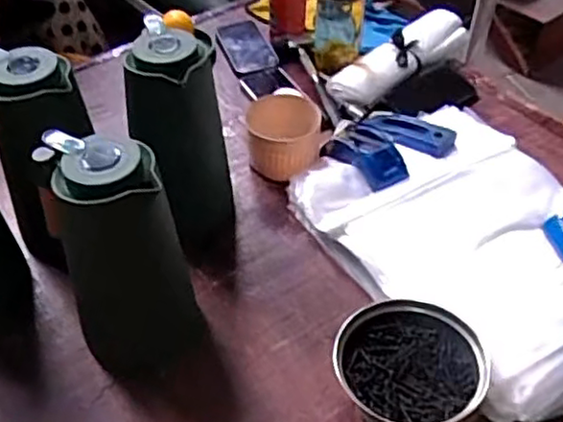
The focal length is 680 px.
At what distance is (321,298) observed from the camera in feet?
2.711

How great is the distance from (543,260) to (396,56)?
0.444m

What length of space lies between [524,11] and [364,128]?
4.865ft

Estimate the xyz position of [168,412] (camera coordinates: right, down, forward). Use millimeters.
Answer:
(-120, 214, 718)

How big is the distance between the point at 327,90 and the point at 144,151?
0.529 meters

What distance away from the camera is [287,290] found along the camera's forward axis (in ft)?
2.740

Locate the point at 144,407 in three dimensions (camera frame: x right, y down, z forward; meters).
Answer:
(-0.147, 0.210, 0.723)

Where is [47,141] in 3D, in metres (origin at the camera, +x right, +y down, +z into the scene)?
(-0.225, -0.067, 0.648)

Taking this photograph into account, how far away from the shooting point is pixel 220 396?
73.4 cm

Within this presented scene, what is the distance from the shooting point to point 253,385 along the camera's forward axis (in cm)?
74.6

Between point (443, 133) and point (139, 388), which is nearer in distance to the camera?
point (139, 388)

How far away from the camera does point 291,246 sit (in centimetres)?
88.6

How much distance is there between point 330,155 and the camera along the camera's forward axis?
971mm

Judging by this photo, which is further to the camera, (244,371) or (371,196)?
(371,196)

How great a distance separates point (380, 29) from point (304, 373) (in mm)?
758

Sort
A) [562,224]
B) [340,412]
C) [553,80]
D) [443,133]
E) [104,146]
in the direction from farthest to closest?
[553,80]
[443,133]
[562,224]
[340,412]
[104,146]

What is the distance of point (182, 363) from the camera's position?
766 millimetres

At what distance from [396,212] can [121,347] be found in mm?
377

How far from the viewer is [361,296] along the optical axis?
0.829 meters

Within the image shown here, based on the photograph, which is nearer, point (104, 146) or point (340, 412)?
point (104, 146)

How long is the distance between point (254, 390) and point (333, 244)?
21.9 cm

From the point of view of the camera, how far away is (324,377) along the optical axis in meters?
0.750

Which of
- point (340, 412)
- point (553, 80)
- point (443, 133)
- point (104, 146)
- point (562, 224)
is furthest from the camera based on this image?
point (553, 80)
